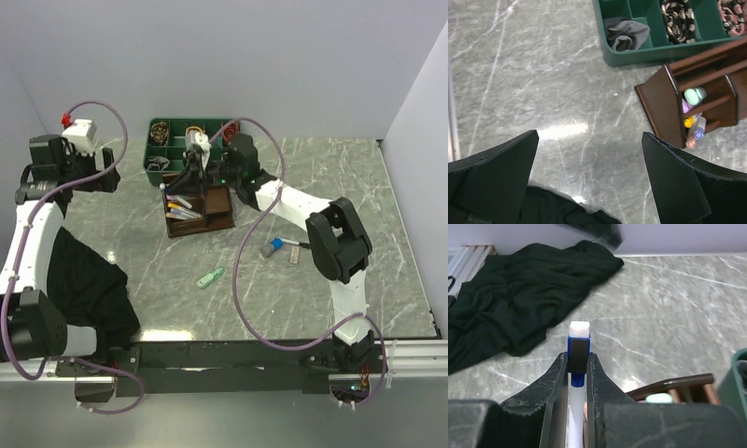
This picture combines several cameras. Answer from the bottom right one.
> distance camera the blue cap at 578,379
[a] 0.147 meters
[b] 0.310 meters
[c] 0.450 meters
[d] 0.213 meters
[a] 0.147 meters
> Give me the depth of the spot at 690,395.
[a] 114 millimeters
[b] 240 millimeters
[b] 240 millimeters
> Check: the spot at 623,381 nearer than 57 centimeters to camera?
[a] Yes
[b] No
[a] Yes
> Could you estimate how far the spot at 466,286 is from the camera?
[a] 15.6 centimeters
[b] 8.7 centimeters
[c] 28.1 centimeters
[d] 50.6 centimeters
[d] 50.6 centimeters
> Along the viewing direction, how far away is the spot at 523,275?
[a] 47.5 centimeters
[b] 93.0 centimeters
[a] 47.5 centimeters
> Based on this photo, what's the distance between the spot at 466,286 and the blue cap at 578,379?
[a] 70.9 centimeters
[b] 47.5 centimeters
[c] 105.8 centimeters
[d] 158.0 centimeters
[b] 47.5 centimeters
